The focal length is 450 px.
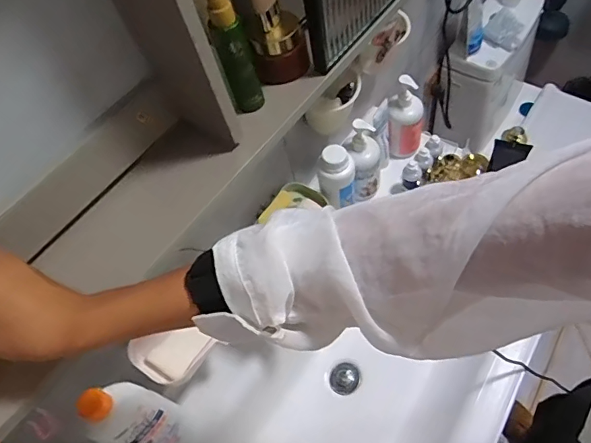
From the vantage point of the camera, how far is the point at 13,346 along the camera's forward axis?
347 millimetres

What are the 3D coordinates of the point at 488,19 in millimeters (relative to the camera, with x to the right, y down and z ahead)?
(556, -582, 1233)

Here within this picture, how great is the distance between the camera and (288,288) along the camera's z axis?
314mm

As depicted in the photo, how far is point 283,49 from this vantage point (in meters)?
0.541

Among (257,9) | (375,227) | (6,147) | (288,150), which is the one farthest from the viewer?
(288,150)

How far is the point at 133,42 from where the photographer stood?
1.491ft

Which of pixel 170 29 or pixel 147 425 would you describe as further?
pixel 147 425

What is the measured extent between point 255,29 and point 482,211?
1.224ft

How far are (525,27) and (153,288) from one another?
1.296 metres

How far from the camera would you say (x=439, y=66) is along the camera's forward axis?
1173 millimetres

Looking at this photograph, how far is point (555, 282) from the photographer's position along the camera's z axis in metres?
0.249

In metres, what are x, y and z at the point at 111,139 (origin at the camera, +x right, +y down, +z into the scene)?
(-0.186, -0.086, 0.491)

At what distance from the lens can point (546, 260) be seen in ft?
0.797

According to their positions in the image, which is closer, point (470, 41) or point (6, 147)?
point (6, 147)

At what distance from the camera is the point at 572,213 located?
222 mm

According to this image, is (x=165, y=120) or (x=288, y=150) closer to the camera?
(x=165, y=120)

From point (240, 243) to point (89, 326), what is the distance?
127 mm

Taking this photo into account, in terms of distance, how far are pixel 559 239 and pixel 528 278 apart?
0.037 metres

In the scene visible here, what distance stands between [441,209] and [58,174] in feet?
1.261

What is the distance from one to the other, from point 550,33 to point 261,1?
163.9 centimetres

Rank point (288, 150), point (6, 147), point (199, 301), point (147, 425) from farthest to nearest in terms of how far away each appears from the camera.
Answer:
point (288, 150), point (147, 425), point (6, 147), point (199, 301)

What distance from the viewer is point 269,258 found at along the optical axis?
0.324 meters

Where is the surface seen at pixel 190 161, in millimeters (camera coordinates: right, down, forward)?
(-119, -71, 542)
